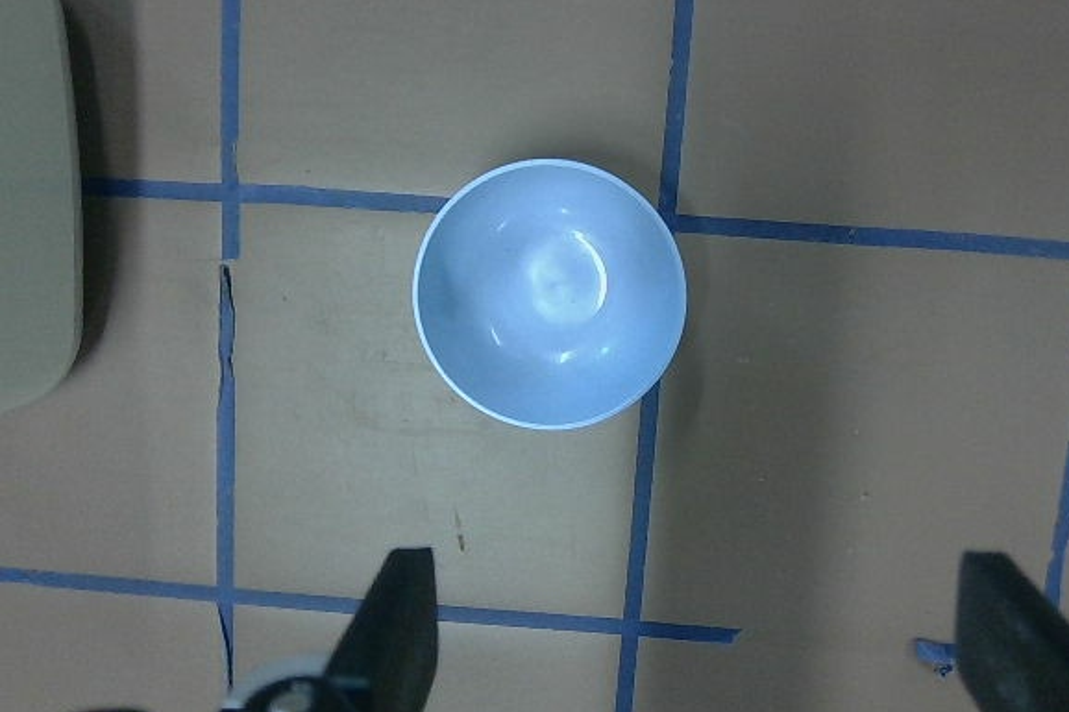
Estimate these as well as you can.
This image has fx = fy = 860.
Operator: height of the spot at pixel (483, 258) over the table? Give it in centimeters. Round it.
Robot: 2cm
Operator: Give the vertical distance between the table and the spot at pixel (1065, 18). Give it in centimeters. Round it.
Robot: 0cm
